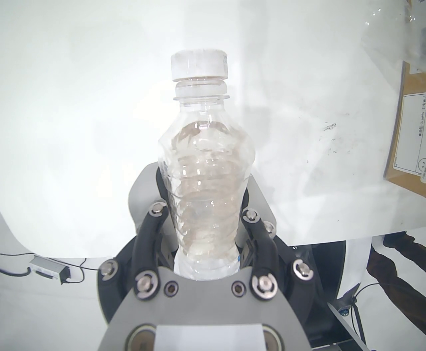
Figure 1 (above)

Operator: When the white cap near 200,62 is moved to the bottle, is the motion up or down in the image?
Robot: Down
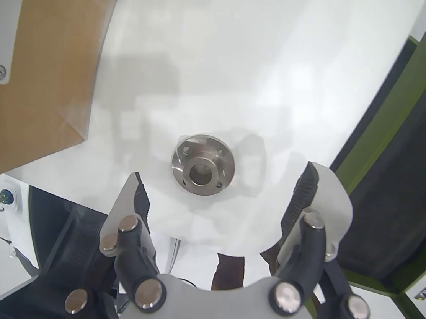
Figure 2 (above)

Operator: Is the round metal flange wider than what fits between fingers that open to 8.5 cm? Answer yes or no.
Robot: No
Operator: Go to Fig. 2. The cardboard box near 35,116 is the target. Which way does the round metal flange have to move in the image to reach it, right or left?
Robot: Left
